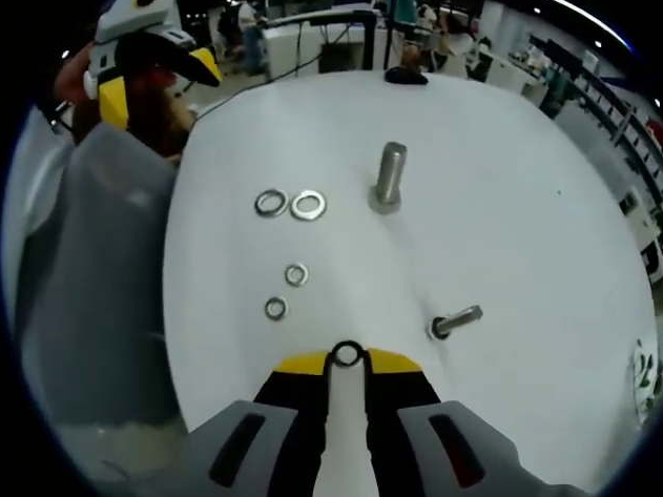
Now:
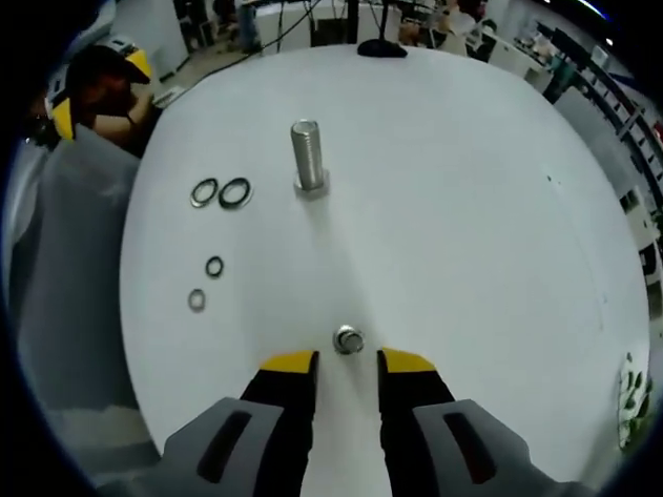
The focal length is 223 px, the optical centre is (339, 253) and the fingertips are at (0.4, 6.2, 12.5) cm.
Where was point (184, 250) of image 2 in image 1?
[258, 257]
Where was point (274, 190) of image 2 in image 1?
[348, 204]
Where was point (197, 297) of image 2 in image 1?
[275, 306]
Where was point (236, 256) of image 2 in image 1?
[317, 265]
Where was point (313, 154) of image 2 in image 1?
[398, 173]
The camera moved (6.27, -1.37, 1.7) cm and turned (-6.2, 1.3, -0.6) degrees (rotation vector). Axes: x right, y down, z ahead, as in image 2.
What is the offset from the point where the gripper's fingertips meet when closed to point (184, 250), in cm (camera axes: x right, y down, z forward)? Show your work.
In image 1: (258, 257)
Lens distortion: too large to triangulate
Depth ≈ 16.9 cm
Right of the camera ≈ -14.3 cm
Down from the camera ≈ -0.2 cm
From the fingertips = (right, down, depth) - fingertips = (-14.3, -0.2, 16.9) - (0.4, 6.2, 12.5) = (-14.7, -6.4, 4.4) cm
Between the fingers? no
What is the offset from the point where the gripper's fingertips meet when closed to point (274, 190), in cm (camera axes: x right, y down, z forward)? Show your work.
In image 1: (348, 204)
Lens distortion: small
Without the rotation = (348, 204) rotated by (6.2, -1.3, 0.6) degrees = (344, 178)
Shift in x = 344 - 274 = 70 px
Pixels from centre = 344 - 339 = 5 px
Depth = (focal length · move right - pixels from centre · move ahead) / shift = (223 · 6.27 - 5 · 1.7) / 70 = (1398.21 - 8.5) / 70 = 1389.71 / 70 = 19.9 cm
Right of the camera ≈ -6.1 cm
Down from the camera ≈ -5.9 cm
From the fingertips = (right, down, depth) - fingertips = (-6.1, -5.9, 19.9) - (0.4, 6.2, 12.5) = (-6.5, -12.1, 7.4) cm
Between the fingers? no
